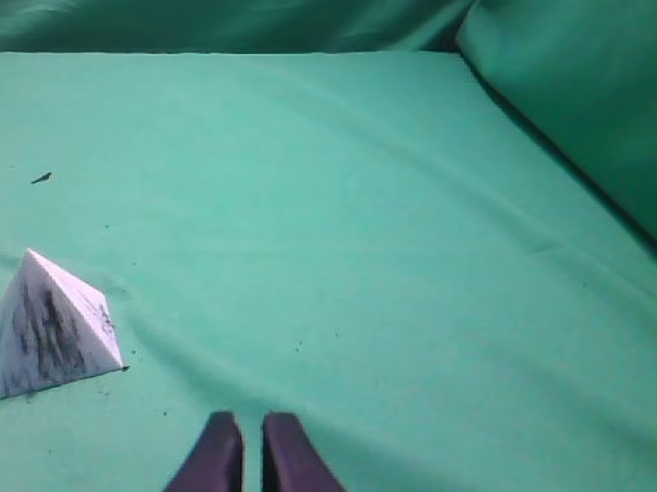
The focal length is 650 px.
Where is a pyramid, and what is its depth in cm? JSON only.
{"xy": [52, 329], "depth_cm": 31.1}
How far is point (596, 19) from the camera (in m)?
0.456
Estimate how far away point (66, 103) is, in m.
0.578
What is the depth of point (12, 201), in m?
0.446
